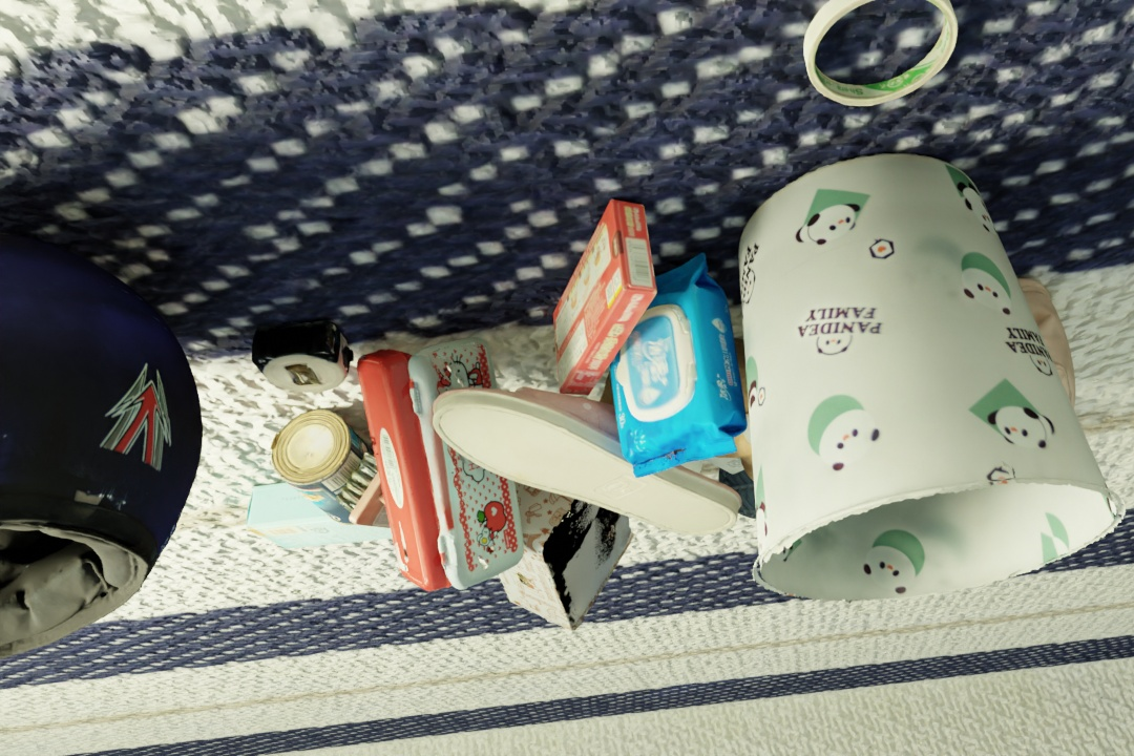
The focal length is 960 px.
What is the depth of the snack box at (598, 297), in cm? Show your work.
Opposite edges: (646, 220), (559, 390)
Actual size across the view: about 14.0 cm
Size in pixels = sqrt((646 - 559)^2 + (390 - 220)^2) = 191 px
Distance = focal length * actual size / size in pixels = 960 * 14.0 / 191 = 70.4 cm
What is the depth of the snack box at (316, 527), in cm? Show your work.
Opposite edges: (253, 486), (378, 539)
Actual size across the view: about 14.4 cm
Size in pixels = sqrt((378 - 253)^2 + (539 - 486)^2) = 136 px
Distance = focal length * actual size / size in pixels = 960 * 14.4 / 136 = 101.6 cm
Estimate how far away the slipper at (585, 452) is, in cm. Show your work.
Opposite edges: (434, 402), (740, 501)
Actual size across the view: about 26.0 cm
Size in pixels = sqrt((740 - 434)^2 + (501 - 402)^2) = 322 px
Distance = focal length * actual size / size in pixels = 960 * 26.0 / 322 = 77.5 cm
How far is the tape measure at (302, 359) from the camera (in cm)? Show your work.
Opposite edges: (252, 355), (353, 355)
Actual size across the view: about 8.1 cm
Size in pixels = 353 - 252 = 101 px
Distance = focal length * actual size / size in pixels = 960 * 8.1 / 101 = 77.0 cm
